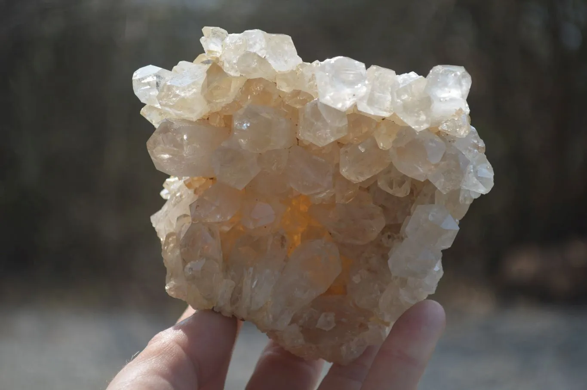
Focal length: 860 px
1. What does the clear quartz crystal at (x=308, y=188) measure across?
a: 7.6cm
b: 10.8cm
b
